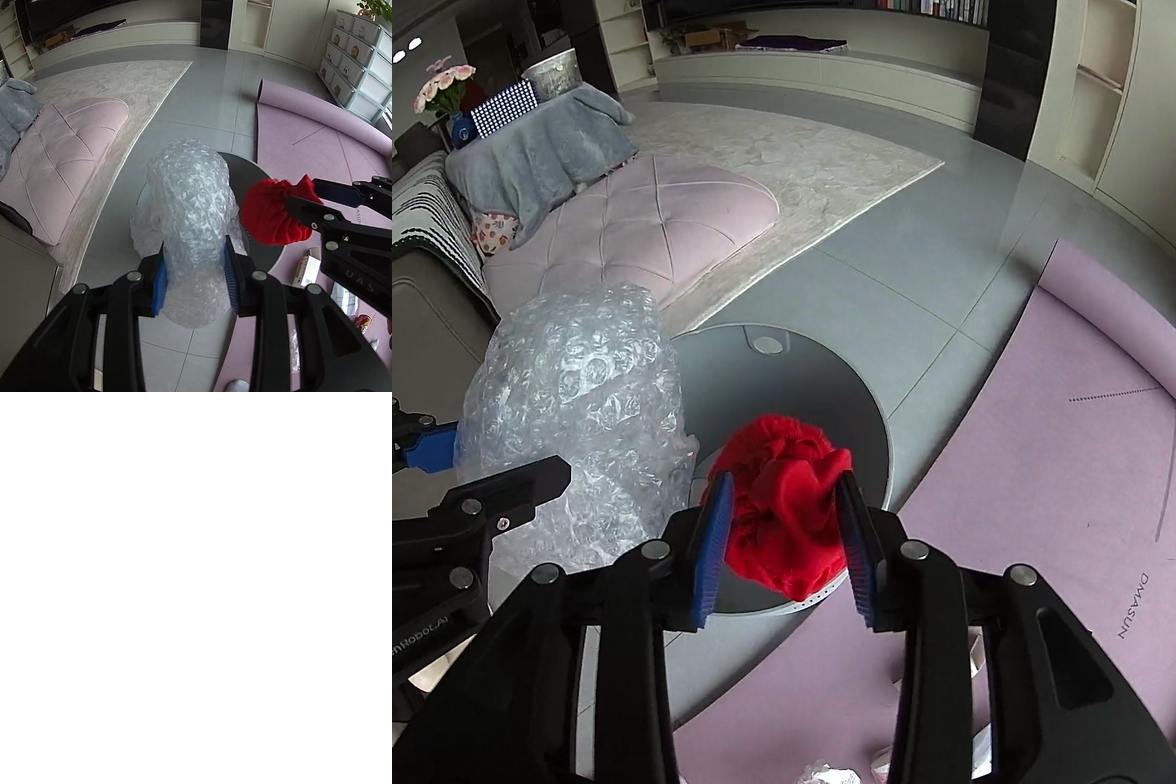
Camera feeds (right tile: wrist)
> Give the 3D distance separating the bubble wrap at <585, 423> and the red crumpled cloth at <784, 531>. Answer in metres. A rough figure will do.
Roughly 0.08 metres.
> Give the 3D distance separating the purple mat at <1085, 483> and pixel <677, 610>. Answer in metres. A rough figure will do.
Roughly 0.66 metres.
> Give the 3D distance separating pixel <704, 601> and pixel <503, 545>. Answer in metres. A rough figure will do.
Roughly 0.12 metres.
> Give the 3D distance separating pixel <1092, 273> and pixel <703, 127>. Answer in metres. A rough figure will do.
Roughly 1.52 metres.
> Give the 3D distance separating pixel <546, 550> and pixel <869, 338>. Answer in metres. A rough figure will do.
Roughly 0.59 metres.
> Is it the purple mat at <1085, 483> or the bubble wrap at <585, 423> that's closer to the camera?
The bubble wrap.
